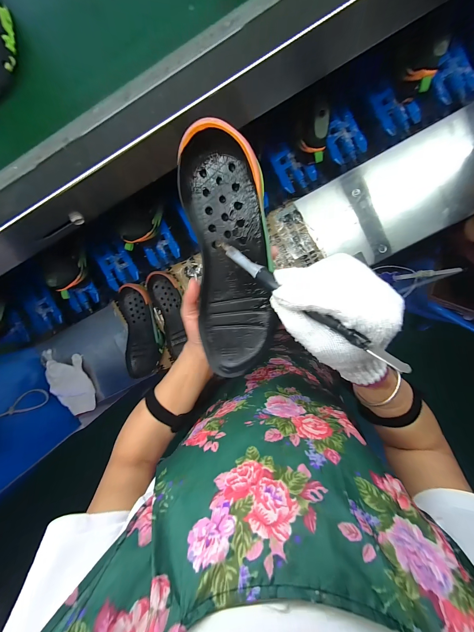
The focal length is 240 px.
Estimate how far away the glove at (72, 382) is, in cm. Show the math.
Edge pixels: (51, 350), (73, 415)
Real span ≈ 20.3 cm
Apparent span = √((73 - 51)² + (415 - 350)²) = 69 px
Distance from the camera = focal length × real span / apparent span = 240 × 20.3 / 69 = 70.6 cm
